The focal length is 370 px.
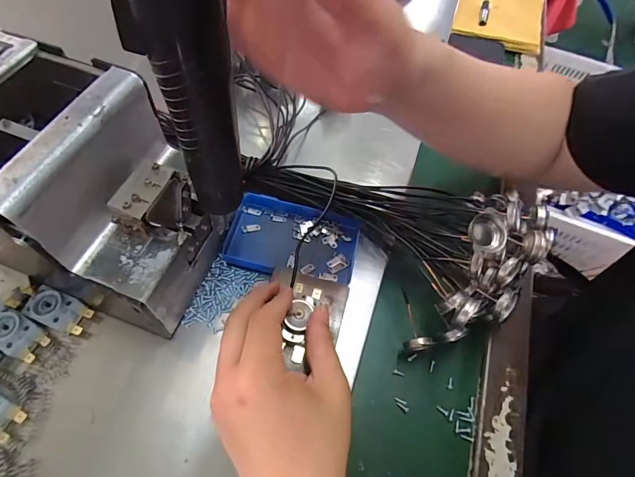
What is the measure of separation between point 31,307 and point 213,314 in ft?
0.46

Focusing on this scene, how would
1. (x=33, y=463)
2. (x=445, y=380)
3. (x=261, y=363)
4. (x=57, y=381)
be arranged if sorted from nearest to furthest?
(x=261, y=363) < (x=33, y=463) < (x=57, y=381) < (x=445, y=380)

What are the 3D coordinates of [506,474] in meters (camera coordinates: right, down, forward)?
(0.140, 0.177, 0.287)

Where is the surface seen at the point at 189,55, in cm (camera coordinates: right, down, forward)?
(-5.4, -7.6, 15.3)

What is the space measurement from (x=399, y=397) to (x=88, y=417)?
24.4cm

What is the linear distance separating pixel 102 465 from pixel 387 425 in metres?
0.21

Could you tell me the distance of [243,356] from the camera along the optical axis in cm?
22.3

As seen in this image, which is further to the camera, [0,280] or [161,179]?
[0,280]

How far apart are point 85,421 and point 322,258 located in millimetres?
226

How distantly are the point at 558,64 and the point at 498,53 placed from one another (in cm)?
120.0

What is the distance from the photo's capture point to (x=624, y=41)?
7.099 ft

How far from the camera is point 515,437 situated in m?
0.30

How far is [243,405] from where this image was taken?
0.21m

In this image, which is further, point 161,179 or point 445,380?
point 445,380

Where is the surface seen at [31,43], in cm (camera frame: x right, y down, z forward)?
(-19.7, -13.4, 24.5)

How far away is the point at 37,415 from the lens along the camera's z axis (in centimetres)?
25.9

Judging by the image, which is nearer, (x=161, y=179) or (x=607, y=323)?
(x=161, y=179)

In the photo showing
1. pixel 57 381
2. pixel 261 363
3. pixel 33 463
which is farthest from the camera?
pixel 57 381

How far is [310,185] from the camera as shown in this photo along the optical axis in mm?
358

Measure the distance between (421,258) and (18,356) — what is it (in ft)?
1.07

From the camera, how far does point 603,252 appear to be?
43.38 inches

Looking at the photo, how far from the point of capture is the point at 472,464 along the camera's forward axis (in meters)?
0.29

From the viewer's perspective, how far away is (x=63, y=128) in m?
0.21
